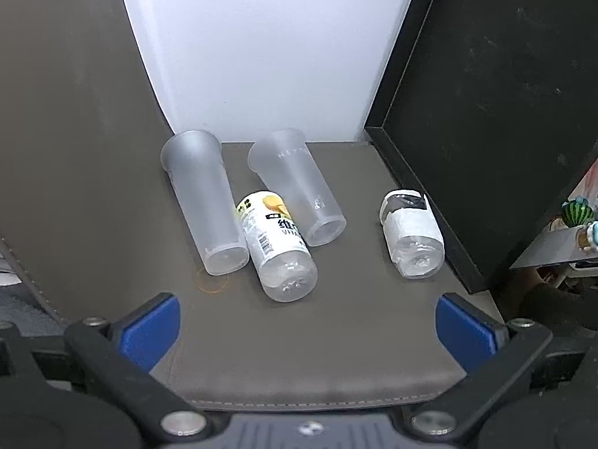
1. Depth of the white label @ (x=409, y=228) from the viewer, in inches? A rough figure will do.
About 19 inches.
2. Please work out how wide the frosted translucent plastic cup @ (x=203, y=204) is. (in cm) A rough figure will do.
Just about 7 centimetres.
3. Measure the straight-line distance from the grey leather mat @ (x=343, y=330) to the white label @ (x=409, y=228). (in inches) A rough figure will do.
Roughly 6 inches in a straight line.
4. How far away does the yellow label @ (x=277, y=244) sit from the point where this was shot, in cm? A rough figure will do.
Depth: 45 centimetres.
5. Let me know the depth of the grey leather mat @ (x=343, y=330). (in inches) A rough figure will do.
Close to 17 inches.
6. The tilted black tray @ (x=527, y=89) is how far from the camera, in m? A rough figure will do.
0.44 metres.
